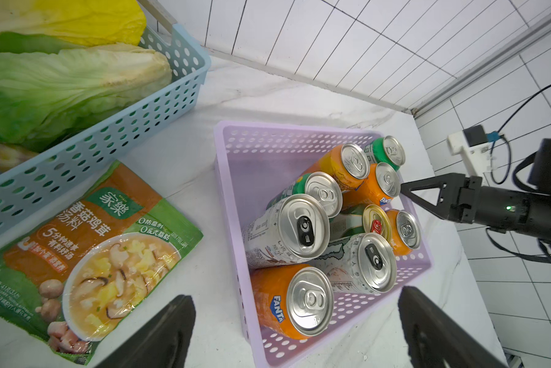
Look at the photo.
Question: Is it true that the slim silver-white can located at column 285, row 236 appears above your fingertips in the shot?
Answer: yes

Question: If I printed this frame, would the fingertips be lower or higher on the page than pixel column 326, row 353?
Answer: higher

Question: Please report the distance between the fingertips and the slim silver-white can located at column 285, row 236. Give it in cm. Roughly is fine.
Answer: 8 centimeters

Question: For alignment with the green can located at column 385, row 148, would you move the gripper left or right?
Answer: right

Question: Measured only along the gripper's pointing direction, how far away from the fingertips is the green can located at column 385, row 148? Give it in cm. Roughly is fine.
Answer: 26 centimeters

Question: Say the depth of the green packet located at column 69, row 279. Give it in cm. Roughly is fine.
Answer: 19 centimeters

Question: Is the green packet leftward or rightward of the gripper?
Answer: left

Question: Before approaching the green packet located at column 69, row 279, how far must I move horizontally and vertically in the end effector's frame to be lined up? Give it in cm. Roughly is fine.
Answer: left by 20 centimeters, then down by 7 centimeters

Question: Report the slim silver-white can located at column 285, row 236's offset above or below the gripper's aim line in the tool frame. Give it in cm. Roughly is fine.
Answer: down by 3 centimeters

